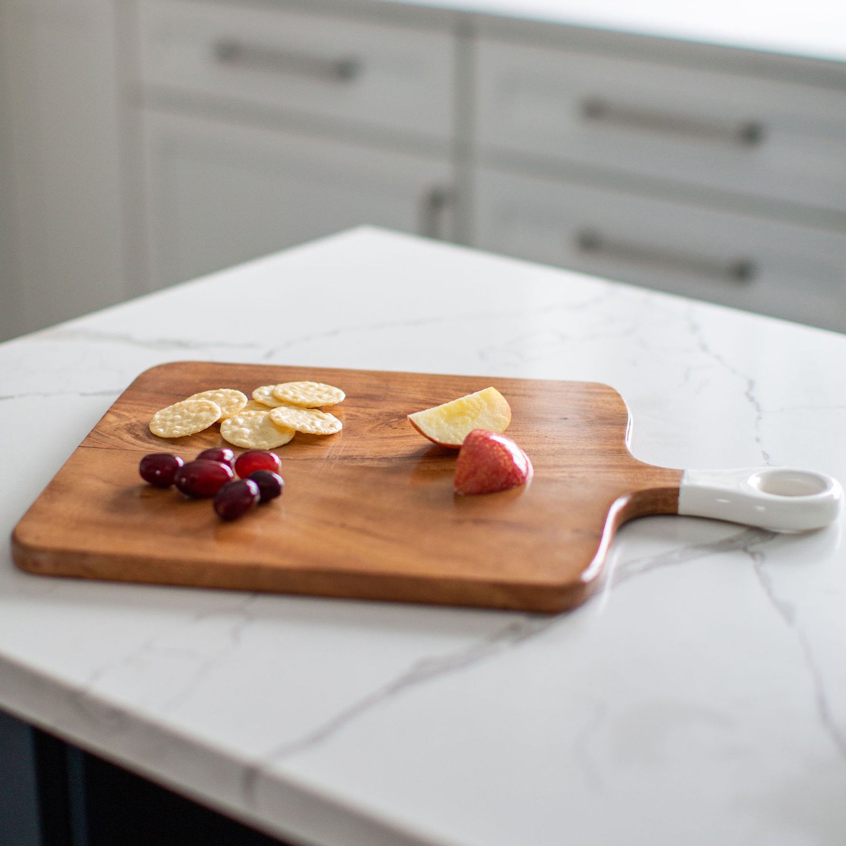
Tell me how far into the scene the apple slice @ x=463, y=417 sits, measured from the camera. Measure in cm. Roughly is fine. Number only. 96
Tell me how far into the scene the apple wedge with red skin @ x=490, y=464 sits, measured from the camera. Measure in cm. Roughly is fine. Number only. 90
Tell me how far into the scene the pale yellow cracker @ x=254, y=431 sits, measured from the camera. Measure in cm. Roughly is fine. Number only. 96
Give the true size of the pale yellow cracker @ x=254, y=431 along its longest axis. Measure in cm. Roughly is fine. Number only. 5
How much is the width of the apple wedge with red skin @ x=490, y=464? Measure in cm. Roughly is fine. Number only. 4
